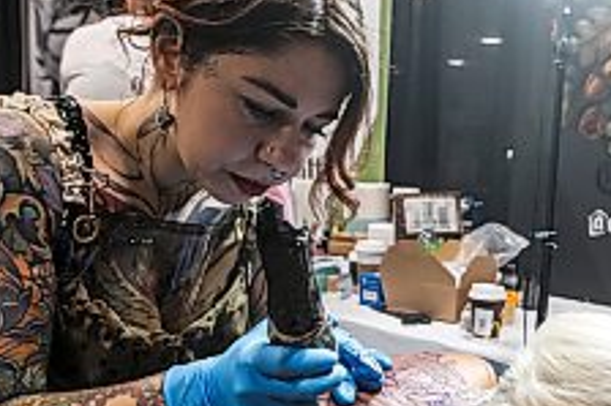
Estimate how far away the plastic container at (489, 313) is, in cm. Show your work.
Edges: (487, 282), (487, 338)
Real span ≈ 13.6 cm
Span in the image = 338 - 282 = 56 px
Focal length ≈ 810 px
Distance = focal length * real span / span in the image = 810 * 13.6 / 56 = 196.7 cm
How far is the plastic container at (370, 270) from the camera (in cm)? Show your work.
Edges: (369, 238), (368, 306)
Real span ≈ 19.4 cm
Span in the image = sqrt((369 - 368)^2 + (306 - 238)^2) = 68 px
Distance = focal length * real span / span in the image = 810 * 19.4 / 68 = 231.1 cm
